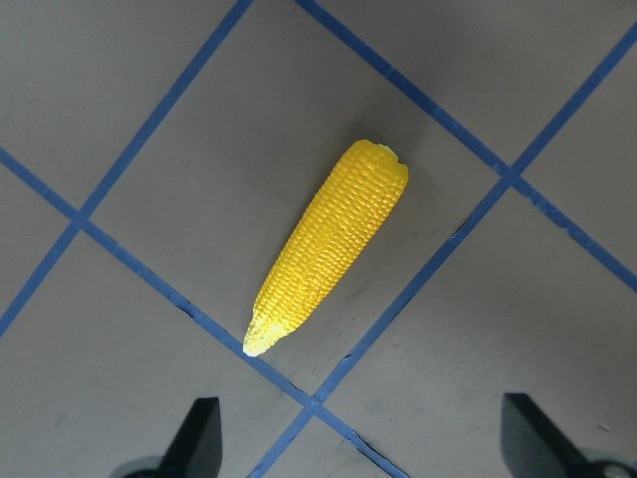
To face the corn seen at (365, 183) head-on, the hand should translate two centimetres to the right and eight centimetres up.
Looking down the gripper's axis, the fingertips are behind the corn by sixteen centimetres.
